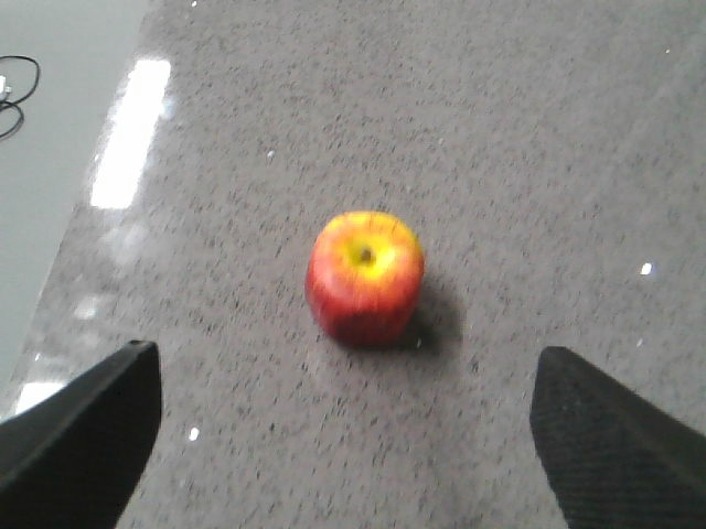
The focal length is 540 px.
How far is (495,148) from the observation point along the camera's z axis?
431 mm

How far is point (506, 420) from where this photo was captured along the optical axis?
30.5cm

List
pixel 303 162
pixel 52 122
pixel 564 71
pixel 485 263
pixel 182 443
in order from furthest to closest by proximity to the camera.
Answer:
pixel 52 122 → pixel 564 71 → pixel 303 162 → pixel 485 263 → pixel 182 443

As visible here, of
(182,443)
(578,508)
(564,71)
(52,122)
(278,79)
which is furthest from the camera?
(52,122)

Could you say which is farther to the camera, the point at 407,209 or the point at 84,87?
the point at 84,87

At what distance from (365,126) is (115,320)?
0.234 meters

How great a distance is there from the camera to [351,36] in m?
0.503

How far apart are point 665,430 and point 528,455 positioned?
0.233m

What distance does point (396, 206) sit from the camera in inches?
15.31

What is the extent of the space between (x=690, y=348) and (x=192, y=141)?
0.366 meters

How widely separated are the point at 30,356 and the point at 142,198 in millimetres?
123

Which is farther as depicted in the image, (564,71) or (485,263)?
(564,71)

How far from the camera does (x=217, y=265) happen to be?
1.148ft

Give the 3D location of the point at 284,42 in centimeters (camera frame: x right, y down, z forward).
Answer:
(-6.1, -18.5, 49.1)

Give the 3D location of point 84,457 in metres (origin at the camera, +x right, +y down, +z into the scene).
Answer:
(-0.042, 0.033, 0.086)

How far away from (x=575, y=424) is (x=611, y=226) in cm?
33.2

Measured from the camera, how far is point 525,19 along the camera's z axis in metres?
0.538

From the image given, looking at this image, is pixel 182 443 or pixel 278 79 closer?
pixel 182 443

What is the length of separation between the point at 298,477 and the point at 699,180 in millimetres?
372

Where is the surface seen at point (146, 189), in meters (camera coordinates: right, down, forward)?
(-0.144, -0.041, 0.383)

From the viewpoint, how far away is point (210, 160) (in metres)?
0.402

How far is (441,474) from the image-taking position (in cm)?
28.6

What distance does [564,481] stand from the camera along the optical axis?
0.100m
